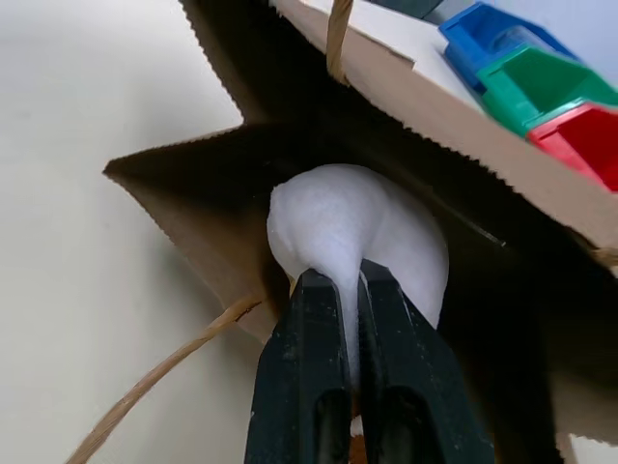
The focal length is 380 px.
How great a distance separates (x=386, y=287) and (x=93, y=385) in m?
0.122

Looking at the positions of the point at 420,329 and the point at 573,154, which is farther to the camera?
the point at 573,154

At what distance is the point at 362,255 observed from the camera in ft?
0.295

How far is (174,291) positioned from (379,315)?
0.124m

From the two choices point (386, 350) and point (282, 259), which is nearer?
point (386, 350)

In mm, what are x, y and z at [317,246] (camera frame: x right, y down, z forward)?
(3, 3, 86)

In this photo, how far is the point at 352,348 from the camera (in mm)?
72

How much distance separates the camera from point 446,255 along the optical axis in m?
0.131

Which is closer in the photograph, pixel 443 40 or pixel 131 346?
pixel 131 346

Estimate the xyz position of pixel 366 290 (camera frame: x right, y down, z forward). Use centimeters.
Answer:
(1.2, 1.1, 7.4)

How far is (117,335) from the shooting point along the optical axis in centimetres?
15.3

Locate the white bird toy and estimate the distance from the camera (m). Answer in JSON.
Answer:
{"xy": [358, 231], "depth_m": 0.095}

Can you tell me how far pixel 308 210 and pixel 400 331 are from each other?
0.042 metres

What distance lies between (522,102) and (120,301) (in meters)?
0.457

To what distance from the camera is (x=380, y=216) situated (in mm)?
110

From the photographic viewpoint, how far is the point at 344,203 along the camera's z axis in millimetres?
100

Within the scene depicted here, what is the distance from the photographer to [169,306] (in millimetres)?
165

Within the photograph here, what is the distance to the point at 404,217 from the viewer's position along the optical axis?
120 millimetres
